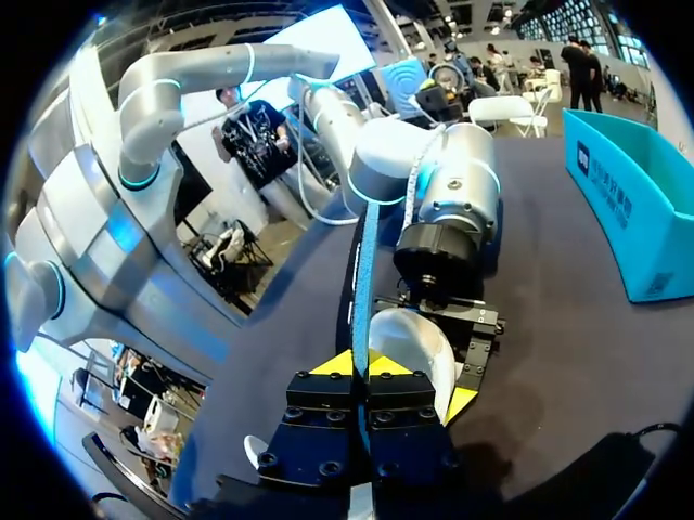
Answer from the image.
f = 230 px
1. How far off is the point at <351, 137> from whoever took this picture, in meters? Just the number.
0.346
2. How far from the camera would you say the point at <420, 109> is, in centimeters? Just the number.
206.8
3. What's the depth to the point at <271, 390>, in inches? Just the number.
11.0
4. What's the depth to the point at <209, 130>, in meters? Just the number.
2.037
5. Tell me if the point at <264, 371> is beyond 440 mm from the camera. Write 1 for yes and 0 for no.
0
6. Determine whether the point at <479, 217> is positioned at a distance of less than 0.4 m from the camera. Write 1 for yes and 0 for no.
1
